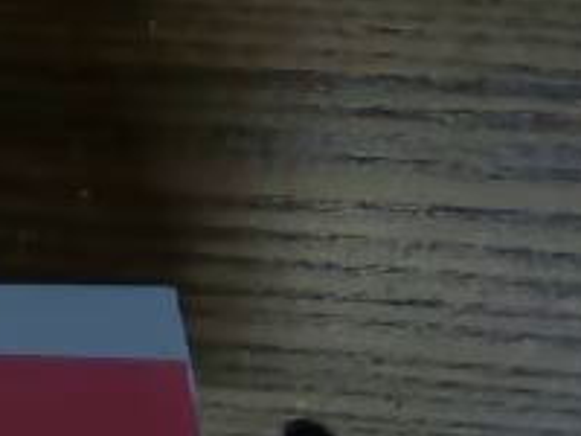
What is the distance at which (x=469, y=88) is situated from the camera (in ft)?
0.393

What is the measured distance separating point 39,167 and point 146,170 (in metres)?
0.013

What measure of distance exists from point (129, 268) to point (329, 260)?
25 mm

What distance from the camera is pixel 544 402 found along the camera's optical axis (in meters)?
0.138

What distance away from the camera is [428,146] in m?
0.121

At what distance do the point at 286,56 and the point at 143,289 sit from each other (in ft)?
0.110

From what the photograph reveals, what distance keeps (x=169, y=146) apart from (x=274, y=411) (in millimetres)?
39

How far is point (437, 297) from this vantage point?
0.424 ft

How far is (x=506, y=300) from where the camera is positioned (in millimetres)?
131

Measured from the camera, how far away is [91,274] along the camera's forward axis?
0.388 feet

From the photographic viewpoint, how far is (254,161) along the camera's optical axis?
4.61 inches

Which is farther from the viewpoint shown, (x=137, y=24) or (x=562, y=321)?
(x=562, y=321)

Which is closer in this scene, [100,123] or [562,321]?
[100,123]

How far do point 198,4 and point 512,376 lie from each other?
0.064m

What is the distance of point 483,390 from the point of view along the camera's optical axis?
0.445ft

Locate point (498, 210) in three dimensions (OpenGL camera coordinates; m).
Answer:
(0.024, 0.001, -0.126)

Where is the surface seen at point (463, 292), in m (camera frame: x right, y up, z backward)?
(0.021, -0.009, -0.130)

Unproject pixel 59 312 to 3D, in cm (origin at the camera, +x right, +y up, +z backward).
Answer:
(-2.7, -1.1, -11.1)

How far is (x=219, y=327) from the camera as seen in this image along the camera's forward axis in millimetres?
124

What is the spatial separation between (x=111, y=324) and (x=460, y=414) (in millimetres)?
51
